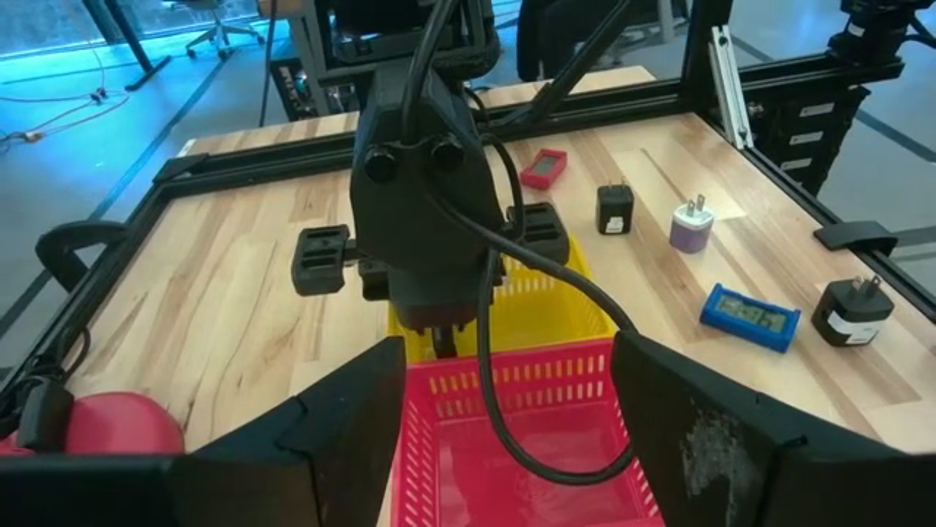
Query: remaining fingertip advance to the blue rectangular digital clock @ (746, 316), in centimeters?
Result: ~23.0 centimeters.
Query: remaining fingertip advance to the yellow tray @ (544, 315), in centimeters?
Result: ~26.8 centimeters.
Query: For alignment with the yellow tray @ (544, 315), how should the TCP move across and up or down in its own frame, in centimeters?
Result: Right: 5.1 centimeters, then down: 12.0 centimeters.
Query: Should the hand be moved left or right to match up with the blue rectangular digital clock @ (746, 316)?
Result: Right.
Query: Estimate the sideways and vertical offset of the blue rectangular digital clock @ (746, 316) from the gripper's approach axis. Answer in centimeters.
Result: Right: 20.0 centimeters, then down: 10.3 centimeters.
